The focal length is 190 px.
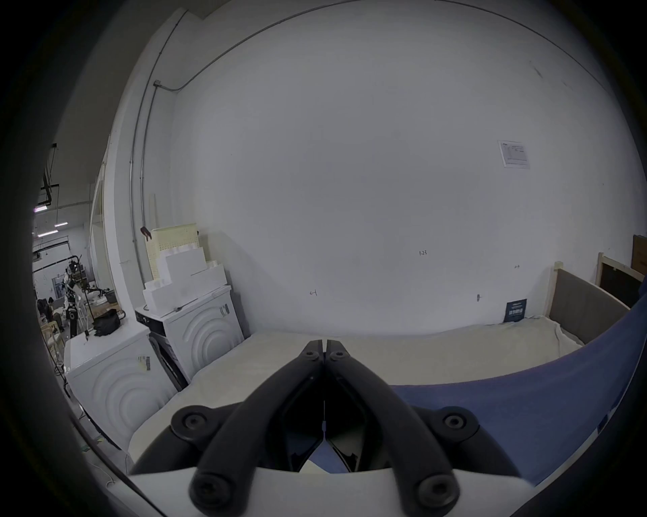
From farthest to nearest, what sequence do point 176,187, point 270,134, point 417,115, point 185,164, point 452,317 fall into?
point 176,187 → point 185,164 → point 270,134 → point 452,317 → point 417,115

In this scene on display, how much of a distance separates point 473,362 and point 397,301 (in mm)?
545

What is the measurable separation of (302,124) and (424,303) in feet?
4.23

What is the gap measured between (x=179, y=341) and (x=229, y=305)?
0.49 m

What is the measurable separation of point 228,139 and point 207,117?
47.2 centimetres

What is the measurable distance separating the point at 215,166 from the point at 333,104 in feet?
3.29

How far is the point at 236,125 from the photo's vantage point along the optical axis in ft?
3.65

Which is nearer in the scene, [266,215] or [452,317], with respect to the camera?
[452,317]

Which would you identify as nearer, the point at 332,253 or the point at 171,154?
the point at 332,253

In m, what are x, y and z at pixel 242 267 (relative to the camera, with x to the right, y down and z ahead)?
(-0.606, 0.059, 1.343)

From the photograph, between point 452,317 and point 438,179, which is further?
point 452,317

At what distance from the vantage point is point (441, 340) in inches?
32.70

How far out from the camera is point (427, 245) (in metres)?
0.92

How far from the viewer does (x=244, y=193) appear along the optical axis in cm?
120.5

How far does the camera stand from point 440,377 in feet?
1.96

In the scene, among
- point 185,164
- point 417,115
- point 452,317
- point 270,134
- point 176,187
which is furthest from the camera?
point 176,187

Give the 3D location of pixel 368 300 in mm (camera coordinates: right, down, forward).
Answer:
(259, 243, 1090)

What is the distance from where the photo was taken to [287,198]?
1111 mm

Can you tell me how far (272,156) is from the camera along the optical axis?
107.8 centimetres

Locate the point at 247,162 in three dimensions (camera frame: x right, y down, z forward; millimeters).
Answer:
(-529, -673, 1144)

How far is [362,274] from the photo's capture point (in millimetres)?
1070

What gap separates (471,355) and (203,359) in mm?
1500

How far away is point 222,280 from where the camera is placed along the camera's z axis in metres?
1.29
